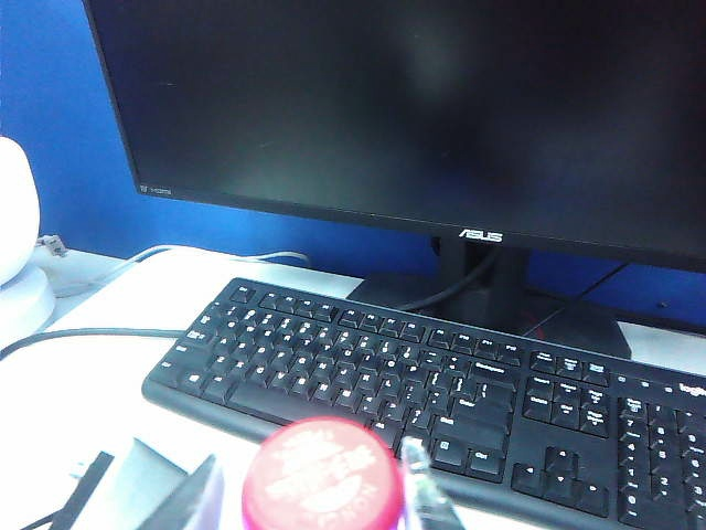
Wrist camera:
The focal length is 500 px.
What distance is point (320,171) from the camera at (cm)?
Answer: 38.1 centimetres
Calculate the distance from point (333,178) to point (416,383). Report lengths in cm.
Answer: 17.1 centimetres
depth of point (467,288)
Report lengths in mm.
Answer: 434 millimetres
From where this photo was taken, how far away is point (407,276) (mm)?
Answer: 551 millimetres
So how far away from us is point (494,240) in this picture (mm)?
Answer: 362 millimetres
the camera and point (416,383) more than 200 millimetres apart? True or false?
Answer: true
